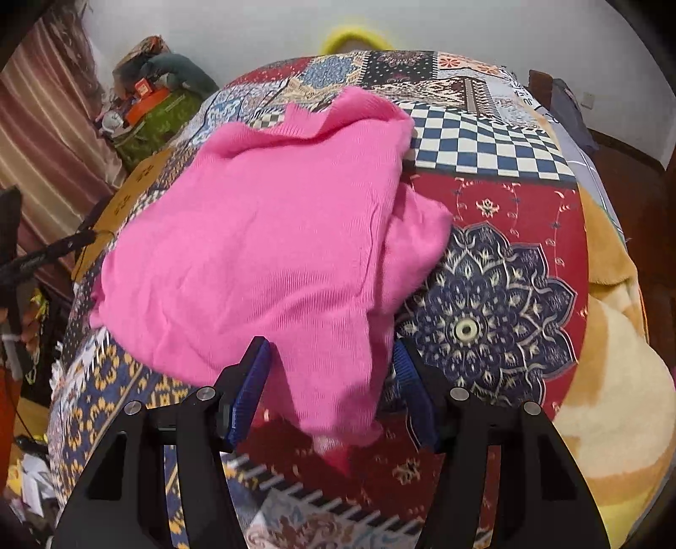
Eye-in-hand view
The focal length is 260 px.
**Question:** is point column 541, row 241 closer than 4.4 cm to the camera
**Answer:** No.

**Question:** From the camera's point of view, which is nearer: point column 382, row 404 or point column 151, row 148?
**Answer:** Point column 382, row 404.

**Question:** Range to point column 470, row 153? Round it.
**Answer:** 15 cm.

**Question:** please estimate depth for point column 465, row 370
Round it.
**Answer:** 10 cm.

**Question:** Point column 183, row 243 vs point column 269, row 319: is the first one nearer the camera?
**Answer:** No.

